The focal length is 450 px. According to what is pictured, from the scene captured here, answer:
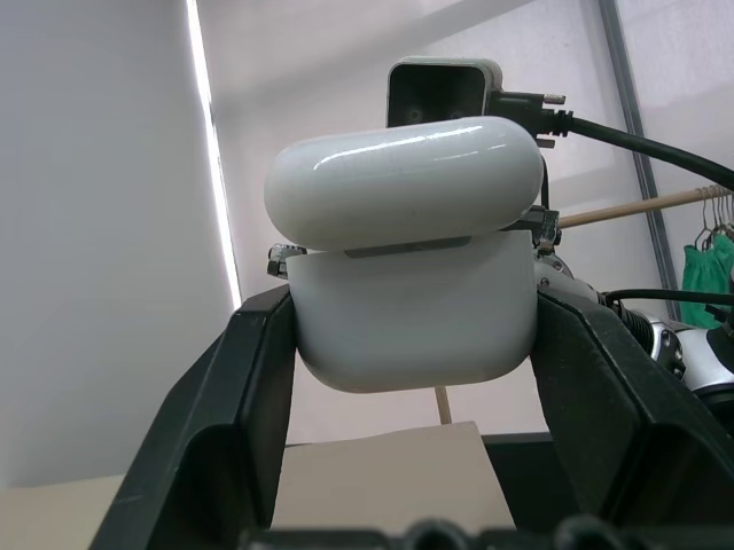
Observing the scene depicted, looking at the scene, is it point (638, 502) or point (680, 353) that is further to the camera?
point (680, 353)

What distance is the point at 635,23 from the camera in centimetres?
106.9

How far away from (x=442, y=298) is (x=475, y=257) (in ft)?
0.03

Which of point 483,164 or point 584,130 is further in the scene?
point 584,130

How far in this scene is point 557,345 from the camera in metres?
0.08

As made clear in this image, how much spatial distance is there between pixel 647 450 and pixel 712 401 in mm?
262

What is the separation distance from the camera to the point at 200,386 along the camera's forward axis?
2.56 inches

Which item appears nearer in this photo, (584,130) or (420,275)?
(420,275)

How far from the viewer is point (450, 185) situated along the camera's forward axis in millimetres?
76

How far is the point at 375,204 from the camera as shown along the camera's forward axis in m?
0.08

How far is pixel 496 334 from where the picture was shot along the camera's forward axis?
8.7cm

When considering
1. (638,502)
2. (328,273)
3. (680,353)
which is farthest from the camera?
(680,353)

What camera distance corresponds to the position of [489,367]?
0.291 ft

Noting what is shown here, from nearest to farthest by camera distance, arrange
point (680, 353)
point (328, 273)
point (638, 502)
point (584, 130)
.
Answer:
1. point (638, 502)
2. point (328, 273)
3. point (584, 130)
4. point (680, 353)

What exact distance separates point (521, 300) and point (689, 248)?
3.326 ft

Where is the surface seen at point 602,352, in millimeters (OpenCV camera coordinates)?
(35, 11, 68)

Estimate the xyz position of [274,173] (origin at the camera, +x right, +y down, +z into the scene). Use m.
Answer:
(-0.016, -0.018, 0.080)

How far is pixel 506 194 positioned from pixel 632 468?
4.5cm

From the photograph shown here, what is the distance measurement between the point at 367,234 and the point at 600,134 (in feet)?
0.49

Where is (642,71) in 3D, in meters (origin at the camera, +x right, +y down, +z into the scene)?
(0.658, -0.492, 1.068)

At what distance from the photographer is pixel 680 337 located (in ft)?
0.93

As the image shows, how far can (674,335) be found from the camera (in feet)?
0.92

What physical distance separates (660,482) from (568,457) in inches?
0.58
